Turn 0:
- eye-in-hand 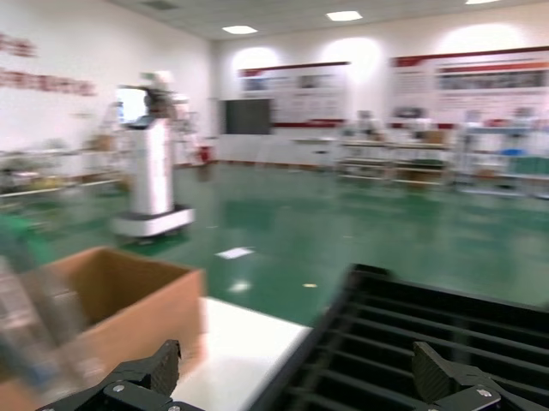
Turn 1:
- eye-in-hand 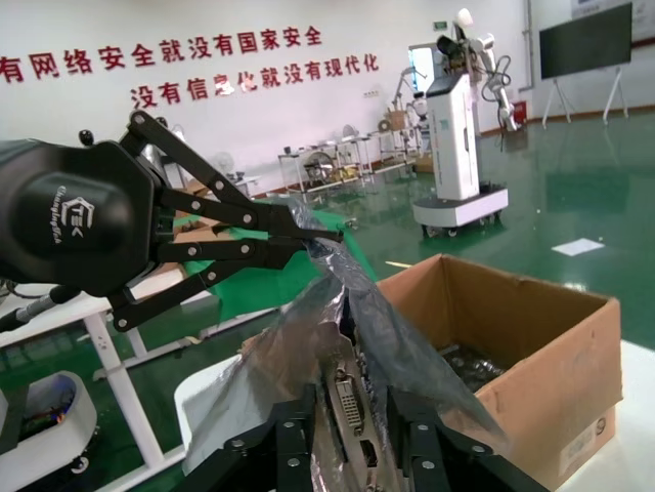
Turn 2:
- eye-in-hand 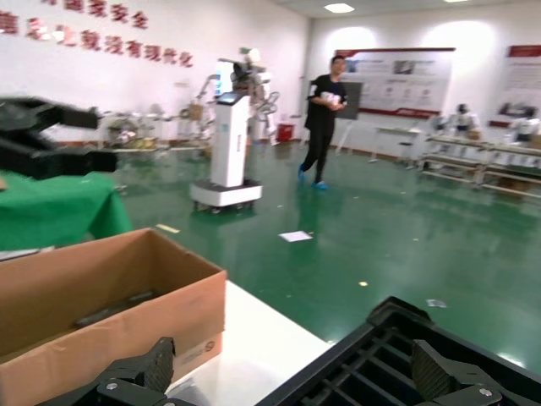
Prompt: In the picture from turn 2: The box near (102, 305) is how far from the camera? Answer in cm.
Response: 64 centimeters

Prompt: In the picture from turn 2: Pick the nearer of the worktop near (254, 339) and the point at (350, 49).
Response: The worktop near (254, 339)

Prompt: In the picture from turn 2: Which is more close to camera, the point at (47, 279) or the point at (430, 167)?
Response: The point at (47, 279)

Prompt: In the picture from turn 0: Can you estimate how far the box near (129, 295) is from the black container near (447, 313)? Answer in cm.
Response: 54 centimeters

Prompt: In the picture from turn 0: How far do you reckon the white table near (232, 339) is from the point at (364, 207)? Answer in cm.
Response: 458 centimeters

